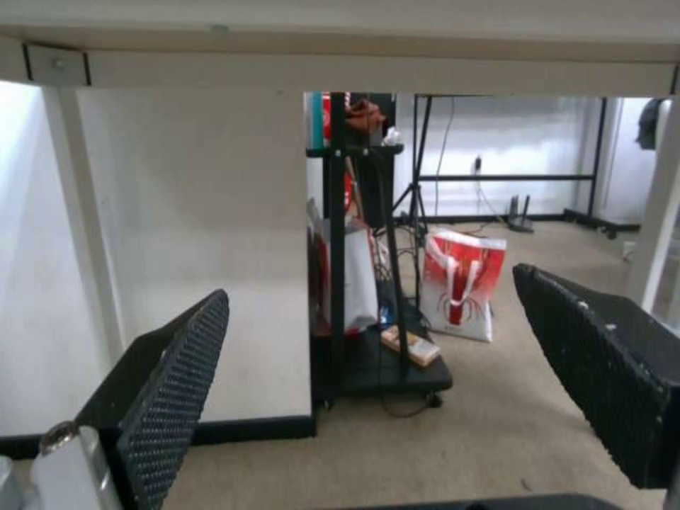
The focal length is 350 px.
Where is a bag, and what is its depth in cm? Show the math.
Pixel: (461, 264)
Edge pixels: (422, 279), (492, 289)
Apparent span = sqrt((492 - 422)^2 + (289 - 279)^2) = 71 px
Actual span ≈ 25.4 cm
Depth = focal length * actual span / apparent span = 350 * 25.4 / 71 = 125.2 cm
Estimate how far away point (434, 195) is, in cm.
287.1
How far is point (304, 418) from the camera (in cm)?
89.8
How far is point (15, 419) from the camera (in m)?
0.827
